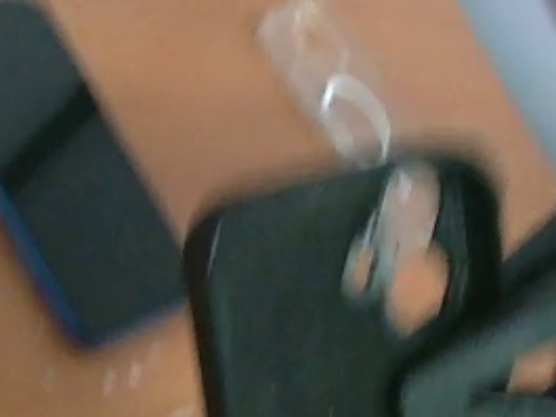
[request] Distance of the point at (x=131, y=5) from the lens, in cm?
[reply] 40.3
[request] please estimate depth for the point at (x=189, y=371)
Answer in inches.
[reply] 12.3
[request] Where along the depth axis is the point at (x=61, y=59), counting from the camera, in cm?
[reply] 33.7
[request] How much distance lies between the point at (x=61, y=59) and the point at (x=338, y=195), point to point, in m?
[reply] 0.200
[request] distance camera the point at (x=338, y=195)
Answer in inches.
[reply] 6.8
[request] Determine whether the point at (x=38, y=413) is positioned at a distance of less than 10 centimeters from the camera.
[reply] nope
